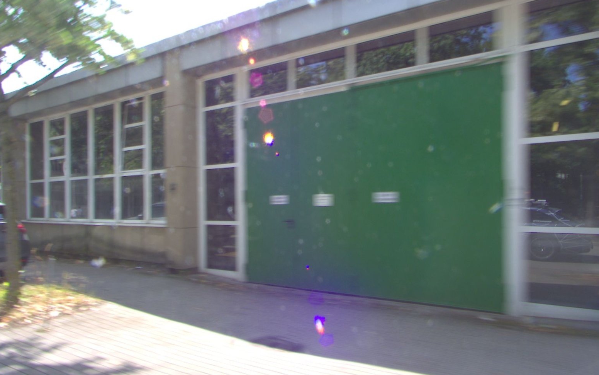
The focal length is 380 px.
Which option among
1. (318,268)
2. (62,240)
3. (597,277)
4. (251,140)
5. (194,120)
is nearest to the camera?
(597,277)

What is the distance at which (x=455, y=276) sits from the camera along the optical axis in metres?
5.59

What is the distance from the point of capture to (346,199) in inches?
257

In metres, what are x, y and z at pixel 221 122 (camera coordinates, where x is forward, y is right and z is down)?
(9.02, -1.85, -1.48)

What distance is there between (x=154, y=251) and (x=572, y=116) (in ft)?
69.0

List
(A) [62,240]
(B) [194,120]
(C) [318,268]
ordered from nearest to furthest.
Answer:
1. (C) [318,268]
2. (B) [194,120]
3. (A) [62,240]

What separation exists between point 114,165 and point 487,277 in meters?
8.97

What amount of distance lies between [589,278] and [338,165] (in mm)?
3789

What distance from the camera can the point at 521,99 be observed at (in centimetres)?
528

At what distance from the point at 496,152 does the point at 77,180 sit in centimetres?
1070

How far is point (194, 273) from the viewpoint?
7.99 metres

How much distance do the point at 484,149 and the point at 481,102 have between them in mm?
651

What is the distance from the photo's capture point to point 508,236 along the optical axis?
5313mm

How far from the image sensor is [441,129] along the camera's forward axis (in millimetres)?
5805

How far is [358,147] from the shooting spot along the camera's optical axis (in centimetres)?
645

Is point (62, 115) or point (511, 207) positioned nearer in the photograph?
point (511, 207)

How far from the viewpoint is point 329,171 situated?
6674 mm

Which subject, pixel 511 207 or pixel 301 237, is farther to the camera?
pixel 301 237

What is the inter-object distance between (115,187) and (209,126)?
3954mm

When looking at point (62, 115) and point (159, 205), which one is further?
point (62, 115)

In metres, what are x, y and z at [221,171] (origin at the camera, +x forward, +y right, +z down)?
(8.90, -1.84, -0.36)

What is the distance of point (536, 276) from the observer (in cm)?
580

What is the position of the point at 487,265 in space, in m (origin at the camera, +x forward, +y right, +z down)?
(5.40, 2.66, 1.05)
